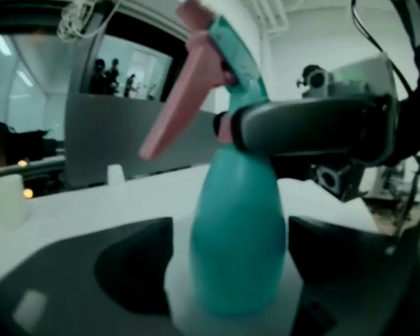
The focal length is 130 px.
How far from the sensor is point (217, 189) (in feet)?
0.220

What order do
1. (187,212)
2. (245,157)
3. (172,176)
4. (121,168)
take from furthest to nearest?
(172,176), (121,168), (187,212), (245,157)

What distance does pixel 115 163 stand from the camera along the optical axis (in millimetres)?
336

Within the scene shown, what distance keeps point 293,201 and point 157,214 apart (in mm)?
274

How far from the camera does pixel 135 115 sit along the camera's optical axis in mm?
344

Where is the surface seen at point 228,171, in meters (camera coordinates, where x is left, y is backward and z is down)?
(-0.011, -0.076, 0.002)

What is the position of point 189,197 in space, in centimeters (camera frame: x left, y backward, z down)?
(4.6, -29.4, 6.6)

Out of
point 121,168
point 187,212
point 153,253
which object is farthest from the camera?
point 121,168

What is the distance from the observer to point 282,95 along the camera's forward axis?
157.3 cm

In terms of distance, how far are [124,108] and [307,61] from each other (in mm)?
2295

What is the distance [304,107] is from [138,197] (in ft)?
1.080

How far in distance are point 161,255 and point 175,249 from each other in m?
0.117

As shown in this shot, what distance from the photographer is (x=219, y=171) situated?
0.070 meters

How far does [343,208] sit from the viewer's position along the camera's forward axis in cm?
17.6

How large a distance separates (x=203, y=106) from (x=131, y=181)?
2.430 ft

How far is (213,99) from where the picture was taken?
2.703ft

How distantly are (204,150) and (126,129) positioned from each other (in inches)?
12.71

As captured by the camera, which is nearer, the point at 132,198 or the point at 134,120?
the point at 132,198

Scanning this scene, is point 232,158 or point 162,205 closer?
point 232,158

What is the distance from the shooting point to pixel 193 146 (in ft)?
1.717

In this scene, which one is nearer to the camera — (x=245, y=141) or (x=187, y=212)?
(x=245, y=141)

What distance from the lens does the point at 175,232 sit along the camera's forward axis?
0.595 ft

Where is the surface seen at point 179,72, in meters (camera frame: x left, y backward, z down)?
(0.285, -0.922, -0.806)
